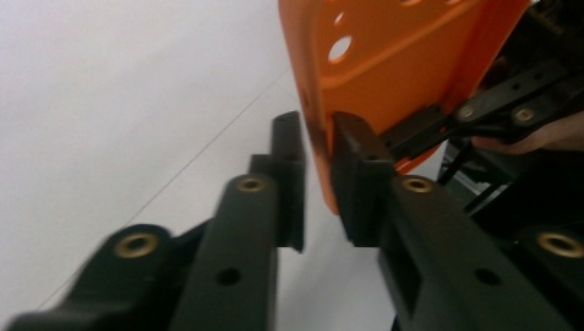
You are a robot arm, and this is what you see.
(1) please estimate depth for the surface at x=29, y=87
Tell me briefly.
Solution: Depth: 22.2 cm.
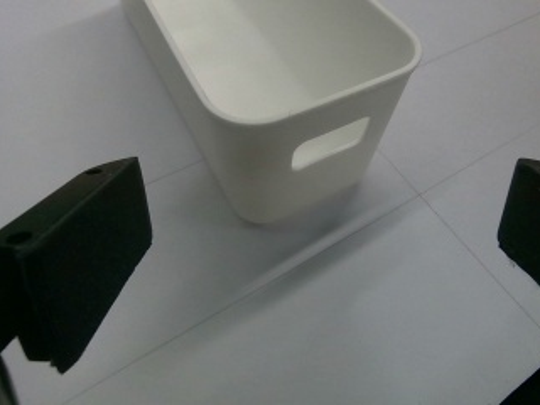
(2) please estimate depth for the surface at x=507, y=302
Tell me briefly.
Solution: Depth: 18.4 cm.
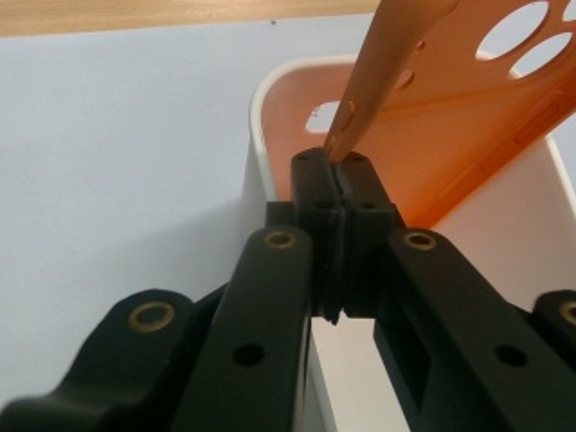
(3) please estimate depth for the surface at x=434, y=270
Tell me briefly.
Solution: Depth: 7.0 cm.
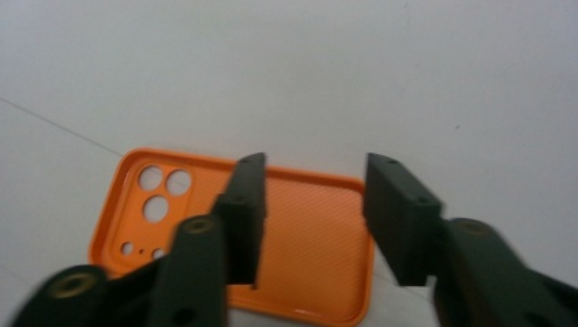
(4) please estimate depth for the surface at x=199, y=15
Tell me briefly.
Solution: Depth: 22.5 cm.
